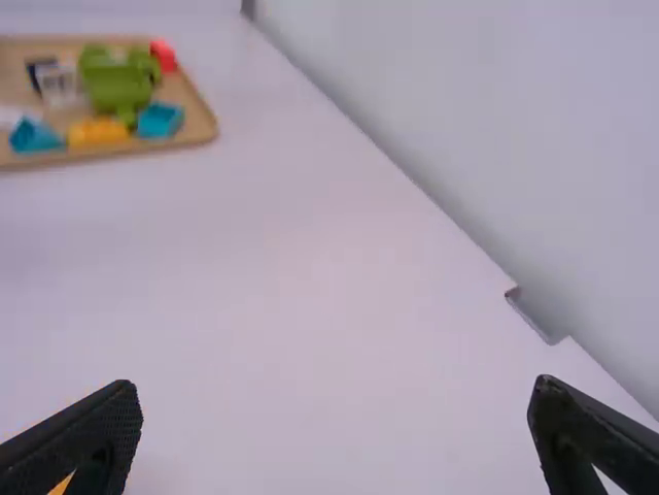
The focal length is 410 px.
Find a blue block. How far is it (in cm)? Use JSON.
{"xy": [159, 121], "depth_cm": 44.4}
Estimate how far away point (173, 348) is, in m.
0.297
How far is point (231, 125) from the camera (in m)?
0.510
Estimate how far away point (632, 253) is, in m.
0.346
